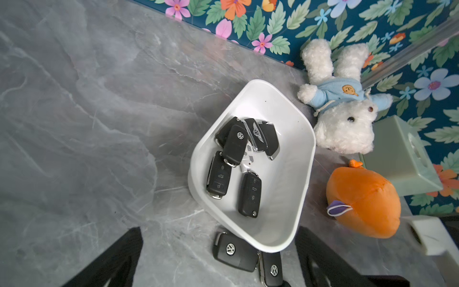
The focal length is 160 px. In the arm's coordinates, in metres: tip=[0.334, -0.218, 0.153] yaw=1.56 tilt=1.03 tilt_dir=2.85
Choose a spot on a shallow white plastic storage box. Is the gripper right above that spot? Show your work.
Shallow white plastic storage box: at (292, 159)
Where the gripper would land: (176, 237)
Offset right in the picture ≈ 0.200 m
Offset up in the picture ≈ 0.122 m
Picture right, in the arm's axes = (cos(yaw), sin(yaw)) = (cos(1.56), sin(1.56)) = (0.011, 1.000)
Picture up, in the arm's axes = (-sin(yaw), cos(yaw)) = (-1.000, 0.011)
Move = offset right × picture right + offset up × picture up = 0.200 × (0.011, 1.000) + 0.122 × (-1.000, 0.011) = (-0.120, 0.201) m
Target = tip + move = (0.334, -0.218) + (-0.120, 0.201) = (0.214, -0.017) m
Distance to move = √((-0.120)² + 0.201²) = 0.234 m
Lined up (within 0.02 m)? 0.234 ≥ 0.02, so no
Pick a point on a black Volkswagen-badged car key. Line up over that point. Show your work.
Black Volkswagen-badged car key: at (251, 188)
Where the gripper would land: (176, 237)
Offset right in the picture ≈ 0.105 m
Offset up in the picture ≈ 0.063 m
Picture right, in the arm's axes = (cos(yaw), sin(yaw)) = (cos(1.56), sin(1.56)) = (0.011, 1.000)
Picture up, in the arm's axes = (-sin(yaw), cos(yaw)) = (-1.000, 0.011)
Move = offset right × picture right + offset up × picture up = 0.105 × (0.011, 1.000) + 0.063 × (-1.000, 0.011) = (-0.062, 0.106) m
Target = tip + move = (0.334, -0.218) + (-0.062, 0.106) = (0.272, -0.112) m
Distance to move = √((-0.062)² + 0.106²) = 0.123 m
Lined up before moving (within 0.02 m)? 0.123 ≥ 0.02, so no
